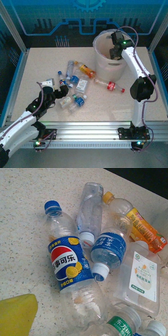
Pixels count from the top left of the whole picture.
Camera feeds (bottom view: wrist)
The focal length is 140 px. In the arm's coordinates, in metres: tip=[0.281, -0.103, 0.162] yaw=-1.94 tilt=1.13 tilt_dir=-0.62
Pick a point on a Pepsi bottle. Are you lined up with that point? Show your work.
Pepsi bottle: at (71, 264)
Going straight down, the gripper lands at: (57, 323)
Offset right in the picture: about -0.006 m, ignoring height (the point only appears right of the landing spot because of the viewpoint)
Offset up in the picture: about 0.072 m
Picture right, in the arm's axes = (cos(yaw), sin(yaw)) = (cos(-1.94), sin(-1.94)) = (-0.361, -0.933)
Picture up, in the arm's axes = (-sin(yaw), cos(yaw)) = (0.933, -0.361)
Move = offset right * picture right + offset up * picture up = -0.006 * (-0.361, -0.933) + 0.072 * (0.933, -0.361) = (0.069, -0.020) m
New position = tip + move = (0.281, -0.103) + (0.069, -0.020) = (0.350, -0.123) m
Distance to move = sqrt(0.069^2 + (-0.020)^2) = 0.072 m
Lined up (within 0.02 m)? 0.072 >= 0.02, so no
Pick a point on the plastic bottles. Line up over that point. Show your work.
Plastic bottles: at (109, 250)
Going straight down, the gripper lands at: (57, 323)
Offset right in the picture: about 0.056 m
Offset up in the picture: about 0.114 m
Picture right, in the arm's axes = (cos(yaw), sin(yaw)) = (cos(-1.94), sin(-1.94)) = (-0.361, -0.933)
Picture up, in the arm's axes = (-sin(yaw), cos(yaw)) = (0.933, -0.361)
Move = offset right * picture right + offset up * picture up = 0.056 * (-0.361, -0.933) + 0.114 * (0.933, -0.361) = (0.086, -0.093) m
New position = tip + move = (0.281, -0.103) + (0.086, -0.093) = (0.367, -0.196) m
Distance to move = sqrt(0.086^2 + (-0.093)^2) = 0.127 m
Already lined up (within 0.02 m)? 0.127 >= 0.02, so no
